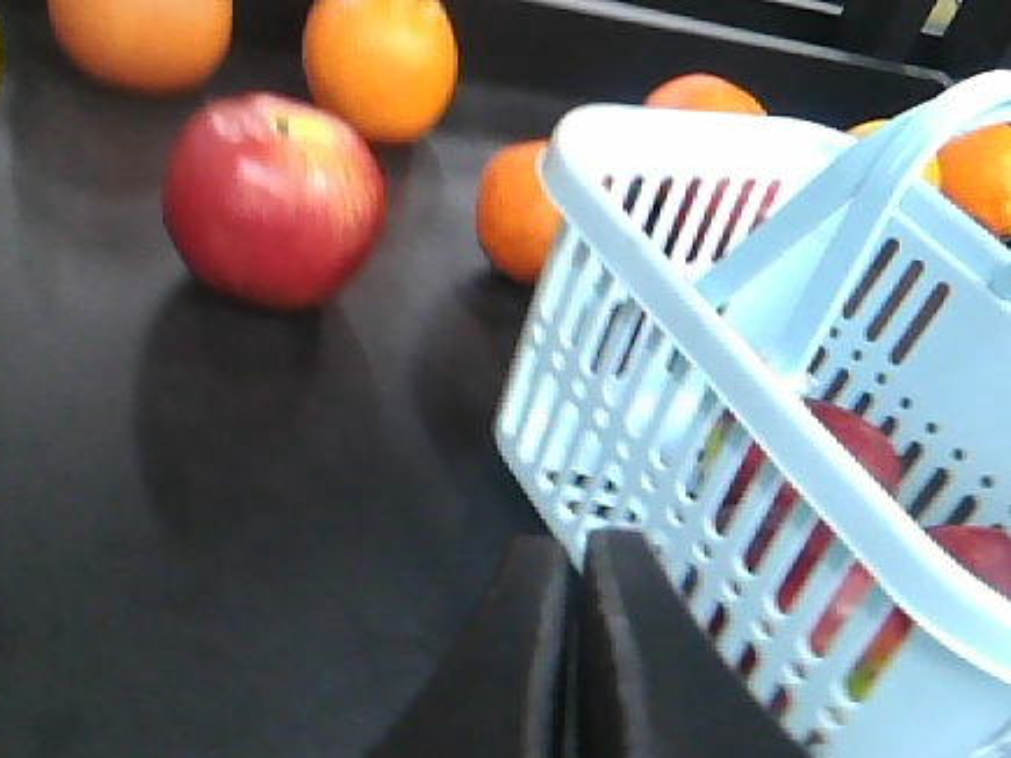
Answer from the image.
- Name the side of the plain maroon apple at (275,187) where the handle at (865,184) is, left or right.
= right
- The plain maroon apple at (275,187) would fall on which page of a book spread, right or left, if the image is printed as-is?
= left
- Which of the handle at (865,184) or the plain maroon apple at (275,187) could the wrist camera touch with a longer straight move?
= the plain maroon apple
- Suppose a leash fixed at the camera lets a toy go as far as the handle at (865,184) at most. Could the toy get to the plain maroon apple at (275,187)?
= no
